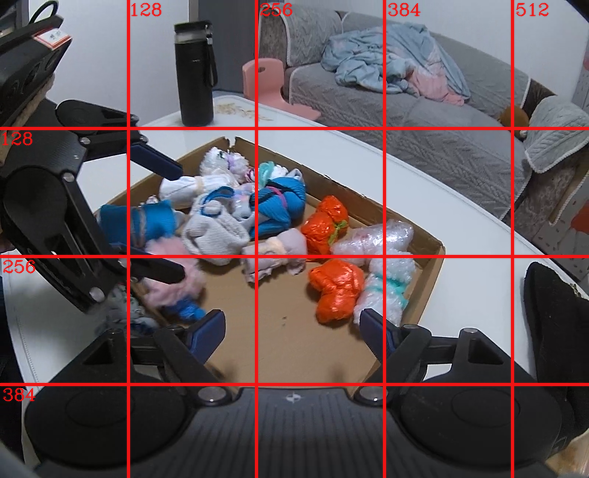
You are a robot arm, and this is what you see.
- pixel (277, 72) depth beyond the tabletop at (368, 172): 62.6 cm
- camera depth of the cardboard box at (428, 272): 22.4 cm
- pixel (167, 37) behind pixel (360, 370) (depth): 69.1 cm
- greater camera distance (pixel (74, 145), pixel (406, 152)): pixel (406, 152)
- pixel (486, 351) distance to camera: 6.7 cm
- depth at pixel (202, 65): 36.8 cm
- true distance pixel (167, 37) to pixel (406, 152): 123.7 cm
